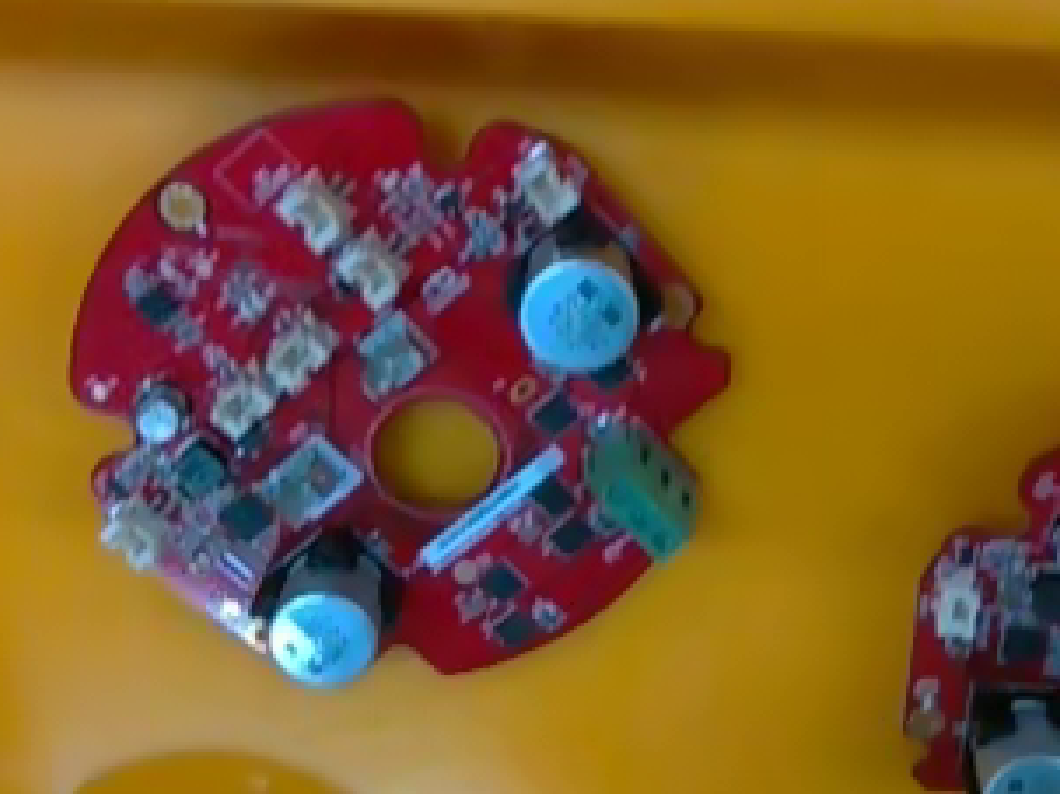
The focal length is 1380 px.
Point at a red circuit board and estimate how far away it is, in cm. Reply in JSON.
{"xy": [208, 285], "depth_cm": 19.3}
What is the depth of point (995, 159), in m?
0.20
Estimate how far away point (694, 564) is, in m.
0.22
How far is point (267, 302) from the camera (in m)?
0.19
